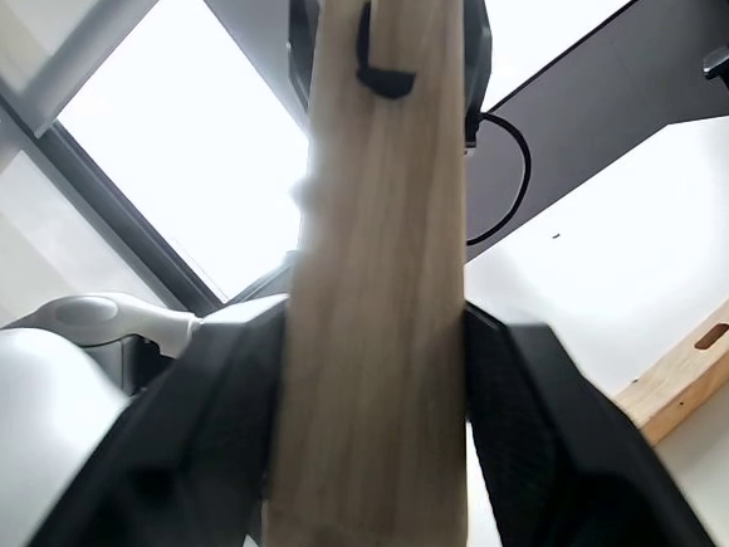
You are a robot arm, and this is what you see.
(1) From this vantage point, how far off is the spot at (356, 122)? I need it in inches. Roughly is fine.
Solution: around 4 inches
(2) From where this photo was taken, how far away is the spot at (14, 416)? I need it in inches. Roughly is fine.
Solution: around 7 inches
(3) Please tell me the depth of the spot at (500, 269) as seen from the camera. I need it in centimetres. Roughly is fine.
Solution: around 67 centimetres
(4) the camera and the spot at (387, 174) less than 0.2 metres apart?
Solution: yes
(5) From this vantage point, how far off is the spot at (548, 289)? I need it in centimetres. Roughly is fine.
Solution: around 52 centimetres
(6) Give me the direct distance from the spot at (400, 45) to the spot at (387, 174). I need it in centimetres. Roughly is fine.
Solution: around 3 centimetres
